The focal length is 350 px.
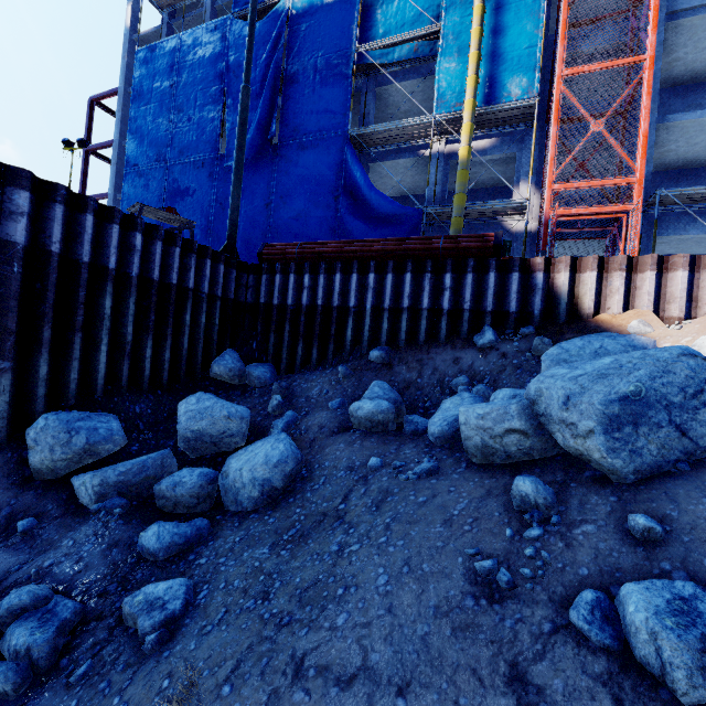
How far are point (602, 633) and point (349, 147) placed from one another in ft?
60.7

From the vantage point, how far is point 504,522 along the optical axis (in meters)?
3.17

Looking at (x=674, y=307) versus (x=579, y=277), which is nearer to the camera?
(x=674, y=307)

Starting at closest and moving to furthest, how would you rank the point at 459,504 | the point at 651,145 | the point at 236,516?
the point at 459,504 → the point at 236,516 → the point at 651,145

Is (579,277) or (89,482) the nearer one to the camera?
(89,482)

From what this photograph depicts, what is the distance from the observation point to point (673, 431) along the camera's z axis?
3086mm

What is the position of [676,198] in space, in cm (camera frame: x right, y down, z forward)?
(1147, -549, 1251)

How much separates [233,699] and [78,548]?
10.6 feet

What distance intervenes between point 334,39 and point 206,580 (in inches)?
877

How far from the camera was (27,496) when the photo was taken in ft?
17.8

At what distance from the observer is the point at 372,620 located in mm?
2674

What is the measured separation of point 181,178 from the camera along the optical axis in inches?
823

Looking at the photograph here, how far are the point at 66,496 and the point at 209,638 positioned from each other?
13.4 feet

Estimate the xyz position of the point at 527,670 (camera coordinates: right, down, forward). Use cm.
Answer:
(104, 189, 210)

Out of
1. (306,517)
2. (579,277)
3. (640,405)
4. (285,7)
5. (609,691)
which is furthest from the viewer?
(285,7)

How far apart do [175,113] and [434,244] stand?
69.8 feet

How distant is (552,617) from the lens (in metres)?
2.31

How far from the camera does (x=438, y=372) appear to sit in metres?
7.95

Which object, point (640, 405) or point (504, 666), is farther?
point (640, 405)

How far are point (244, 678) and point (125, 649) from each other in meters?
1.61

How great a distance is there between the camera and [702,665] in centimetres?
170

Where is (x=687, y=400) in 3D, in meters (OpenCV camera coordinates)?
(2.95, 0.42, 3.11)

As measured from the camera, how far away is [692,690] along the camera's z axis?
1664 millimetres
